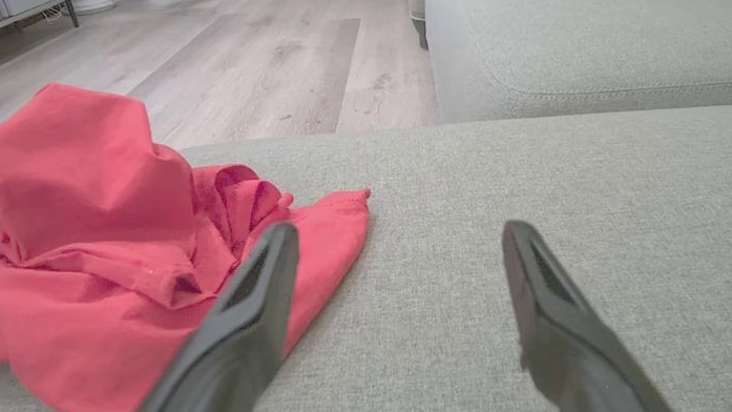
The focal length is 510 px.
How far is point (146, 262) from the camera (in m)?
0.205
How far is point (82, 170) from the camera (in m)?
0.234
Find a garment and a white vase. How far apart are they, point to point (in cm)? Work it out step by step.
Garment: pixel (103, 234), depth: about 23.3 cm
White vase: pixel (93, 1), depth: about 283.1 cm
Offset in the image plane: about 194.9 cm
Depth offset = 283.1 - 23.3 = 259.8 cm
Total distance = sqrt(offset in the image plane^2 + depth offset^2) = sqrt(194.9^2 + 259.8^2) = 324.8 cm
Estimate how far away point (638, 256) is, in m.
0.264
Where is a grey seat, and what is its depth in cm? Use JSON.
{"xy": [580, 27], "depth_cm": 68.9}
